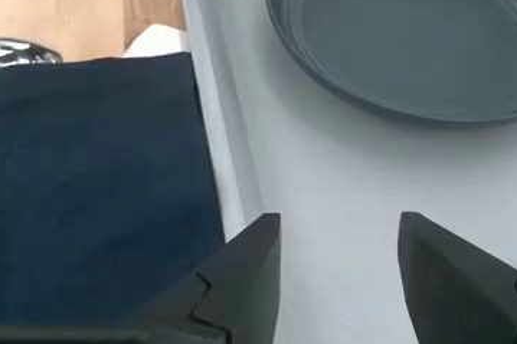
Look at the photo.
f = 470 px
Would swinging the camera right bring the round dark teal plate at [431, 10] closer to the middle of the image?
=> yes
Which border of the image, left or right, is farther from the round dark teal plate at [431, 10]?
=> left
